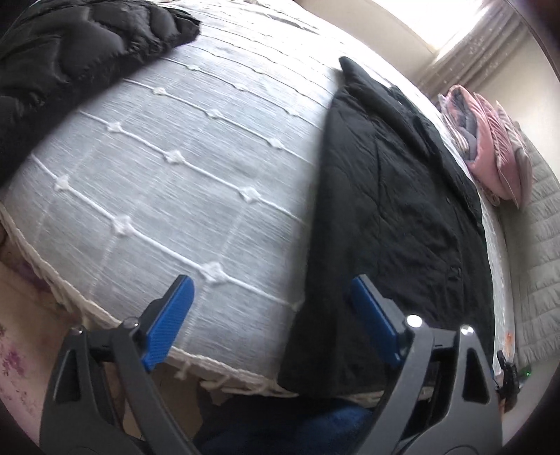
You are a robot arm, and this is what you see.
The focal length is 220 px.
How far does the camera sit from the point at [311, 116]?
0.252 m
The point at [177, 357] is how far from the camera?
0.107 m
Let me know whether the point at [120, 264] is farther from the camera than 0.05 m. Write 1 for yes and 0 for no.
1
